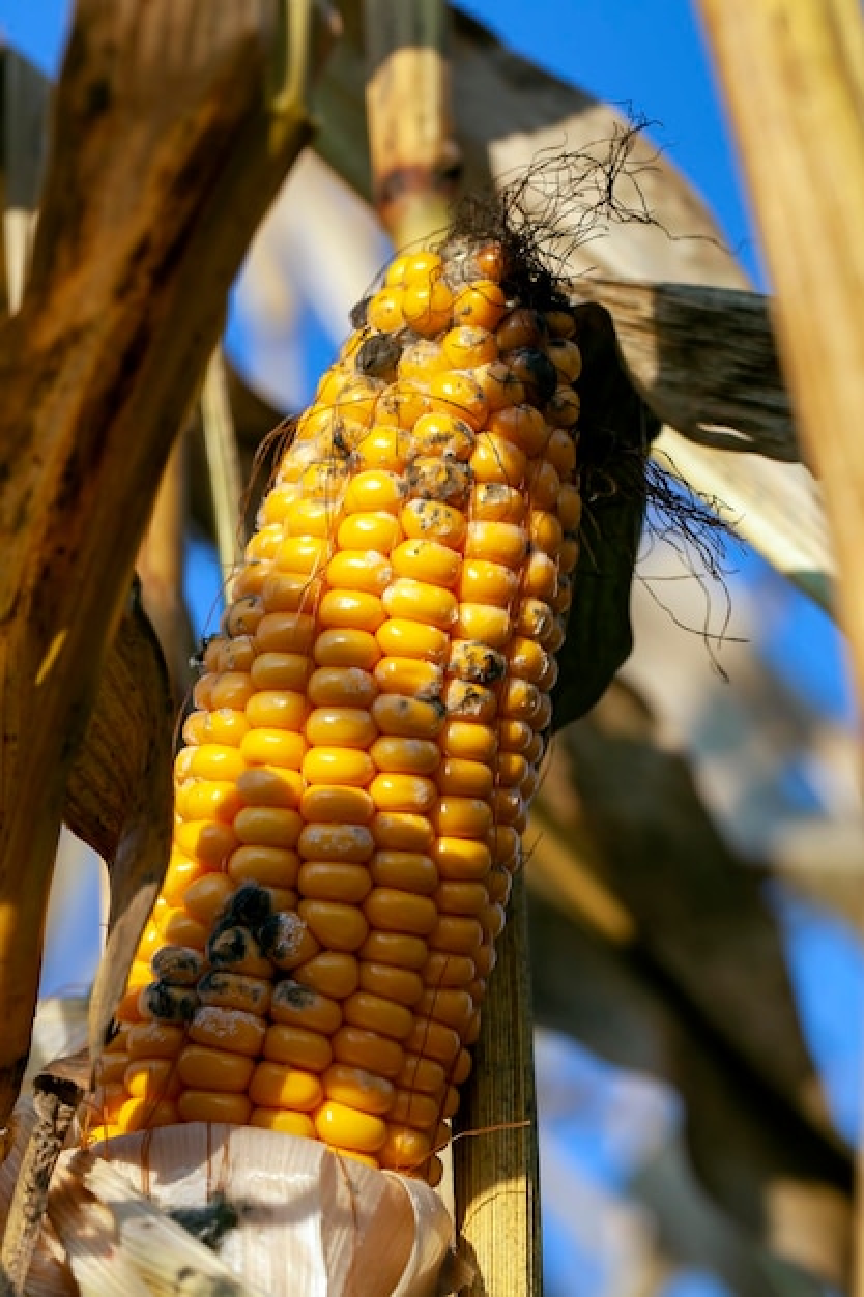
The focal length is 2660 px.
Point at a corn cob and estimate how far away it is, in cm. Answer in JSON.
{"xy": [367, 734], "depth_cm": 42.1}
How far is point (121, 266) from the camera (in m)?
0.343
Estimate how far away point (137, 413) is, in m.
0.352
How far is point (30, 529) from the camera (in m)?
0.356
